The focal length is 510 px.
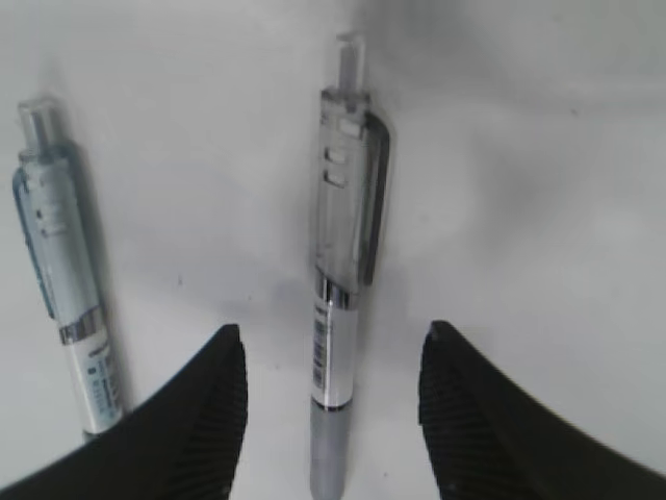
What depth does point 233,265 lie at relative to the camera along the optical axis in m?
0.136

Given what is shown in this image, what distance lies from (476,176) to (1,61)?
0.112m

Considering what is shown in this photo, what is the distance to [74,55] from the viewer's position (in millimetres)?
115

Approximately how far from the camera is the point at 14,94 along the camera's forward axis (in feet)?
0.393

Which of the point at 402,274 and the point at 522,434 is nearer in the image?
the point at 522,434

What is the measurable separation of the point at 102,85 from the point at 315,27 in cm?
5.1

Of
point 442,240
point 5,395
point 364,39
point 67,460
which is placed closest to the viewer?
point 67,460

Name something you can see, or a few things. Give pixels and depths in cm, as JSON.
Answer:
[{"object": "pen", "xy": [342, 314], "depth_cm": 13.1}]

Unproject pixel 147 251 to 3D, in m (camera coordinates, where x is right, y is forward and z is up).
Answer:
(-0.050, 0.136, -0.006)

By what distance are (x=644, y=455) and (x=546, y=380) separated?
1.70 inches

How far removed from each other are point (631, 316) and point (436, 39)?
8.8cm

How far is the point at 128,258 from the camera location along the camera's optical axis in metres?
0.138

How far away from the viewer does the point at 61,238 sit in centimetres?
12.6

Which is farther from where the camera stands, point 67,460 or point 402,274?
point 402,274

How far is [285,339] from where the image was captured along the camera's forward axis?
145 millimetres

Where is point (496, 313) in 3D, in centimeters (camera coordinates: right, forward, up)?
(4.3, 13.7, -2.2)

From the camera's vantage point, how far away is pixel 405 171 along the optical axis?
0.121 meters

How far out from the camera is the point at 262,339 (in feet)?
0.477
